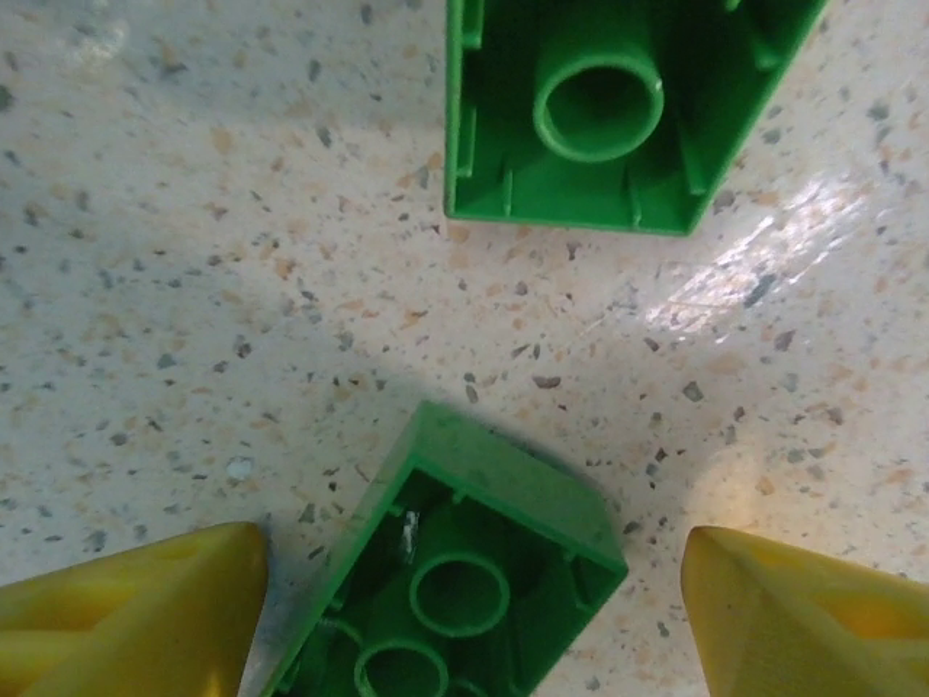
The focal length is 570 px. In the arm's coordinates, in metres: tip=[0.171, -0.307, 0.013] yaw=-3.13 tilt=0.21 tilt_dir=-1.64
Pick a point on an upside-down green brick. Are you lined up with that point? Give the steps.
Upside-down green brick: pixel (452, 583)
Going straight down, the gripper lands at: (472, 555)
Error right in the image ≈ -0.003 m
Error up in the image ≈ 0.005 m (measured in the arm's xy plane; from this camera angle, the point appears below the landing spot)
Image right, in the arm's axes = (cos(yaw), sin(yaw)) = (cos(-3.13), sin(-3.13)) = (-1.000, -0.012)
Image up, in the arm's axes = (-sin(yaw), cos(yaw)) = (0.012, -1.000)
Move = error right × image right + error up × image up = -0.003 × (-1.000, -0.012) + 0.005 × (0.012, -1.000) = (0.003, -0.005) m
Goal = tip + move = (0.171, -0.307) + (0.003, -0.005) = (0.174, -0.312) m
Distance to move = √(0.003² + (-0.005)²) = 0.006 m
Lined up (within 0.02 m)? 0.006 < 0.02, so yes
